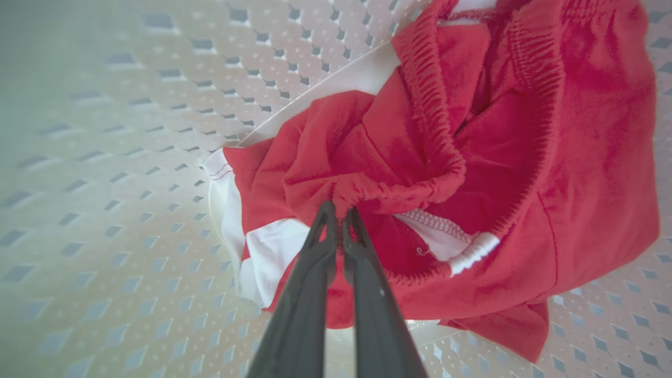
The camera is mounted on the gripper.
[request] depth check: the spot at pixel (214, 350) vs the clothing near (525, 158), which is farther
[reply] the spot at pixel (214, 350)
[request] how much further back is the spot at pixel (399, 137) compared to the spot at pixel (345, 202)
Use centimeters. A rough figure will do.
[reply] roughly 2 centimeters
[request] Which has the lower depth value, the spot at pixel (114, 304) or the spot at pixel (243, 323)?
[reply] the spot at pixel (114, 304)
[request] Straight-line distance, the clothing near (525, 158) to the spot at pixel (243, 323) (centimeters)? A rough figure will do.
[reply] roughly 20 centimeters
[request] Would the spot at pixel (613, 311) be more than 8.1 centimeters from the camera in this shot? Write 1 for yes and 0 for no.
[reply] 1
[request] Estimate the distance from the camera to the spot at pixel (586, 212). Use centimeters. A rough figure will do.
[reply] roughly 13 centimeters
